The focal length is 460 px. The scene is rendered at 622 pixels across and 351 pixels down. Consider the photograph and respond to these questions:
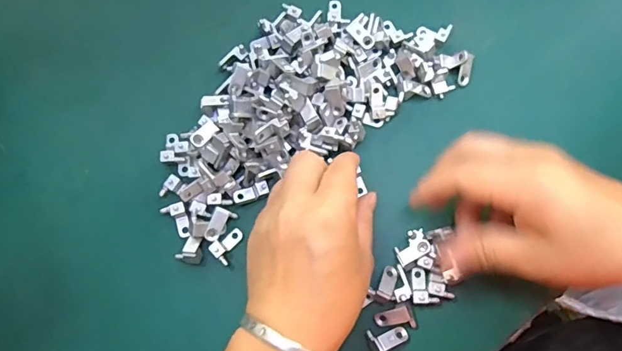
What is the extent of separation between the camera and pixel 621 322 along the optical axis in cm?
37.1

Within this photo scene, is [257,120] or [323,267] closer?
[323,267]

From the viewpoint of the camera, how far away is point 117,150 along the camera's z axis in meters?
0.34

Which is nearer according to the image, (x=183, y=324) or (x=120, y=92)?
(x=183, y=324)

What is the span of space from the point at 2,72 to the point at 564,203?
0.39 m

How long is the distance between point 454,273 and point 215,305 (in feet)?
0.52

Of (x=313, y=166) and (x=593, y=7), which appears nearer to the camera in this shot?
(x=313, y=166)

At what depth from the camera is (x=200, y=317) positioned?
30.8 centimetres

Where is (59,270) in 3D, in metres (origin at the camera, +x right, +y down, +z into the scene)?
(-0.174, 0.065, 0.320)

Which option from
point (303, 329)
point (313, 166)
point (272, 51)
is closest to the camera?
point (303, 329)

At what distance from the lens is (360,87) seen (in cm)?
32.3

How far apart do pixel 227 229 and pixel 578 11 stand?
305 mm

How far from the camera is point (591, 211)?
0.22 meters

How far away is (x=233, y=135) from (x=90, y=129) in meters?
0.11

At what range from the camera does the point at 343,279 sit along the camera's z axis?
242 mm

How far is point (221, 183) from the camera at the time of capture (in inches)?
12.17

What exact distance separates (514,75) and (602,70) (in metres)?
0.06

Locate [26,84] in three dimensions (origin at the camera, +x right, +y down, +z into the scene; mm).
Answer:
(-213, -68, 350)

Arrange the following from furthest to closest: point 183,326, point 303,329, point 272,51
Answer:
point 272,51 > point 183,326 > point 303,329

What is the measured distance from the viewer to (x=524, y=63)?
13.06 inches

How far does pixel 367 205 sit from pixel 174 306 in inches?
5.80

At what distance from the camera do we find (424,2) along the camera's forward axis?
0.35 m

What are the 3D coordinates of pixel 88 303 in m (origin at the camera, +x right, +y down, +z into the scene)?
(-0.151, 0.087, 0.314)
